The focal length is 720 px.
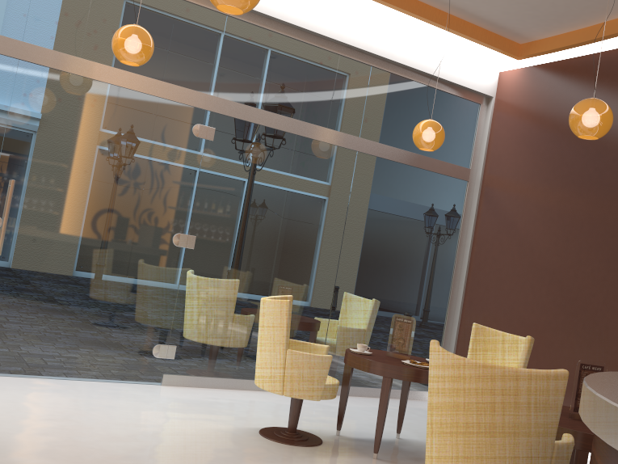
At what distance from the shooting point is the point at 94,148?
237 inches

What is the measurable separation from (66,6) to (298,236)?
114 inches

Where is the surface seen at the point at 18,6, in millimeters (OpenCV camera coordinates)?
(-2292, -1781, 5680)

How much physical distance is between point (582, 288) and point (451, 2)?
9.86ft

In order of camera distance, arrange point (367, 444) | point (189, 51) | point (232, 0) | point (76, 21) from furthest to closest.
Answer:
1. point (189, 51)
2. point (76, 21)
3. point (367, 444)
4. point (232, 0)

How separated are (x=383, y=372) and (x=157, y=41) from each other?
343cm

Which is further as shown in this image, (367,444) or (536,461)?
(367,444)

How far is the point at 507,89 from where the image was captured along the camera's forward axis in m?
7.98

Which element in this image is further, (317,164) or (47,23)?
(317,164)

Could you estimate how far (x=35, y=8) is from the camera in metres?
5.74

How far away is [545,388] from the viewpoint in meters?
3.23

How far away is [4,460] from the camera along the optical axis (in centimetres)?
386

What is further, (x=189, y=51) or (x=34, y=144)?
(x=189, y=51)

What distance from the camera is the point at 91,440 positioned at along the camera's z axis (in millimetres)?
4466

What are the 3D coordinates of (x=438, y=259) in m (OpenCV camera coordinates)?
(1.44, 0.31, 7.94)

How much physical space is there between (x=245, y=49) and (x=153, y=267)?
2182 mm

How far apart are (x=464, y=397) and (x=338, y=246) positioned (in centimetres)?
400

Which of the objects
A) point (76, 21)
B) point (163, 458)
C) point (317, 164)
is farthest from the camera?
point (317, 164)

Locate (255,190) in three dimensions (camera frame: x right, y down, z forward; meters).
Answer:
(-0.50, -0.39, 6.79)

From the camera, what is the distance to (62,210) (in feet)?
19.4

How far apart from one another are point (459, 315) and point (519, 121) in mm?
2242

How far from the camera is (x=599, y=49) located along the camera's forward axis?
710 centimetres

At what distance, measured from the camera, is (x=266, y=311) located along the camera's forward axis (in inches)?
203
